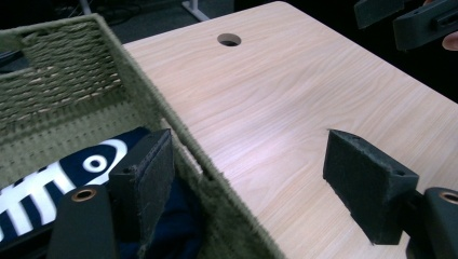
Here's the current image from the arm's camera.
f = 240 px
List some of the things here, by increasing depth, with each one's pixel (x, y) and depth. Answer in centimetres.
1. navy fish-print cloth: [28, 204], 19.8 cm
2. green woven basket: [80, 89], 32.1 cm

